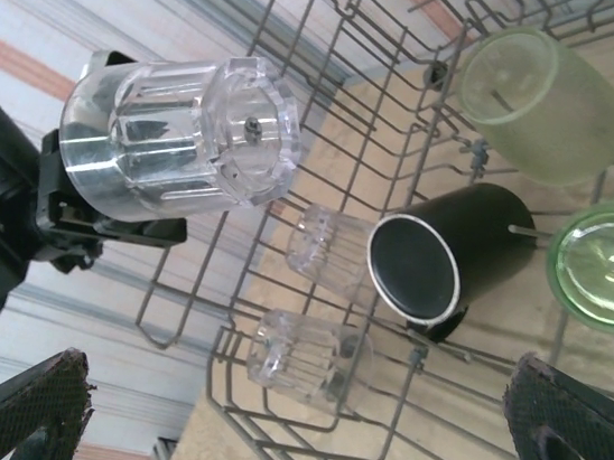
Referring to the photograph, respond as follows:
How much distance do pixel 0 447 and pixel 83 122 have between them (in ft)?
0.526

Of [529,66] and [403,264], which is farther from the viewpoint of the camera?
[403,264]

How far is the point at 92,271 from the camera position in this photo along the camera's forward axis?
2.268 feet

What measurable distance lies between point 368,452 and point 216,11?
0.677 metres

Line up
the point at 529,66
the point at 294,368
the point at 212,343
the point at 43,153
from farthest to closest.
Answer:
1. the point at 212,343
2. the point at 294,368
3. the point at 43,153
4. the point at 529,66

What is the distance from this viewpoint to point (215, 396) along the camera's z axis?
2.260 feet

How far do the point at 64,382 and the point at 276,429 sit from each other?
1.635 ft

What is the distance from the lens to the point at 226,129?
179 millimetres

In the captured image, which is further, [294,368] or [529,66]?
[294,368]

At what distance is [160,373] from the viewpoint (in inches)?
30.34

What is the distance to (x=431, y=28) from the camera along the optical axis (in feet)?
1.933

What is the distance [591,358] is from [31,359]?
72.9cm

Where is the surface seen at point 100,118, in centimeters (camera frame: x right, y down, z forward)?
(-9.1, -4.9, 19.0)

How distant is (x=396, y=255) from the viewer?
31.3 centimetres

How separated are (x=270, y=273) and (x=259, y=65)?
1.765 ft

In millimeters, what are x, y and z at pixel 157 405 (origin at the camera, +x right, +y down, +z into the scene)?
(-267, 314, 777)

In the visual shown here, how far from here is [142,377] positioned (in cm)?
75.6

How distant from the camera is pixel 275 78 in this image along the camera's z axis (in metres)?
0.194

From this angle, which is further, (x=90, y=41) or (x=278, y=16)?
(x=278, y=16)

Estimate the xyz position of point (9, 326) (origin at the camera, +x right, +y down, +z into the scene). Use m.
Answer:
(-0.448, 0.145, 0.646)

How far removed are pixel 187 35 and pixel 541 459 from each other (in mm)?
761

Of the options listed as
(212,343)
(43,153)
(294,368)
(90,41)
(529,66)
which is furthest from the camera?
(212,343)

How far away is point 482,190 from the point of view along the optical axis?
33.0 cm
